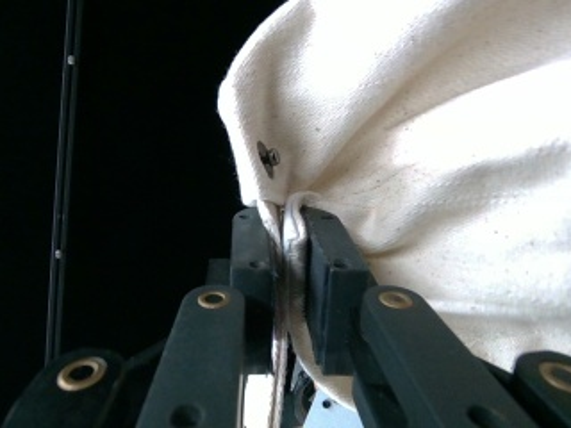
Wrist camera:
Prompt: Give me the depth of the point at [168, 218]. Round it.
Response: 115 centimetres

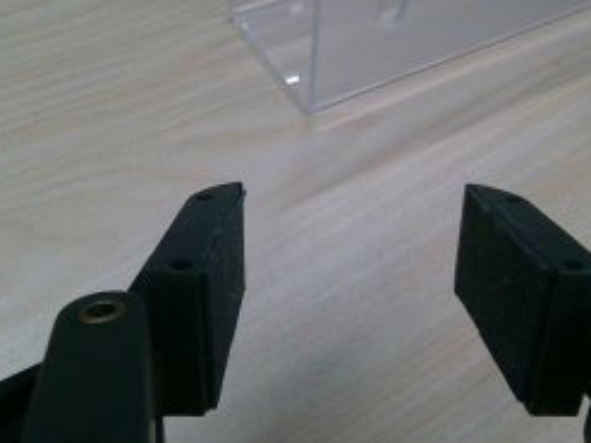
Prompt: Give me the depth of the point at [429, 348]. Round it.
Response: 14 centimetres

